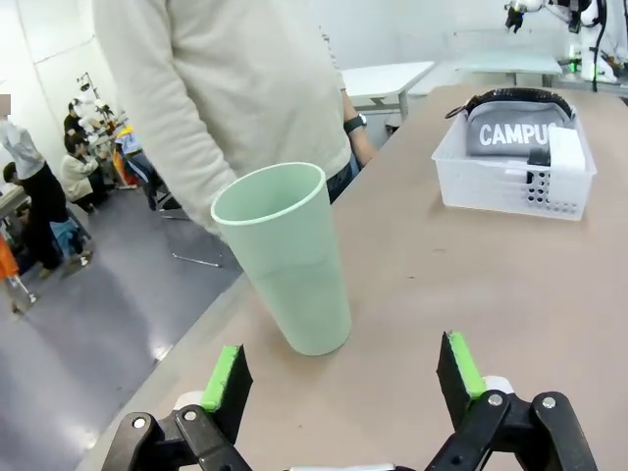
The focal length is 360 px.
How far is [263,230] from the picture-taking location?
0.23 meters

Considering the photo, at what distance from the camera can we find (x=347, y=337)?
0.33m

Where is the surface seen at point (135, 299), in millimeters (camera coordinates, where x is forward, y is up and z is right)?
(2059, -375, -1148)

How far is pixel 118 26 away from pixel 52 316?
2636mm

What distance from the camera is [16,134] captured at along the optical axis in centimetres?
197.5

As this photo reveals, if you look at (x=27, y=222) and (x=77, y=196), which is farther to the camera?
(x=77, y=196)

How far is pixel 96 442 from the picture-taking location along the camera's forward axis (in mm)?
1223

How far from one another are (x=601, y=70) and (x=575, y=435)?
6.975 ft

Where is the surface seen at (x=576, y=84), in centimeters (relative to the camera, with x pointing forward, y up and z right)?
(136.0, 81.2, 135.8)

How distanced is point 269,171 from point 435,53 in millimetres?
3437

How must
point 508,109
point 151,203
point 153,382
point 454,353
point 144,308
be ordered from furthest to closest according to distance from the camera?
1. point 151,203
2. point 144,308
3. point 153,382
4. point 508,109
5. point 454,353

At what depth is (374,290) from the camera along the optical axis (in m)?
0.37

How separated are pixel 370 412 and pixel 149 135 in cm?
42.6

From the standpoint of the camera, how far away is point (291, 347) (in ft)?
1.10

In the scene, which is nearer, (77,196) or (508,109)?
(508,109)

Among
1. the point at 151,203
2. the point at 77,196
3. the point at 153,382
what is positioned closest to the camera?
the point at 153,382

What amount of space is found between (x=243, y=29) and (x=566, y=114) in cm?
52.5

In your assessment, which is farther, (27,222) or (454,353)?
(27,222)

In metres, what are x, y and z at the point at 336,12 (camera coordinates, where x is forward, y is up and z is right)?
(2.916, 2.192, 0.199)

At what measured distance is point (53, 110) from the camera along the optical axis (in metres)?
3.98

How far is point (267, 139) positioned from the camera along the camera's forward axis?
0.56 m

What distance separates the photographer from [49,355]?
1779 millimetres

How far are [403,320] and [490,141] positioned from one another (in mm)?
387
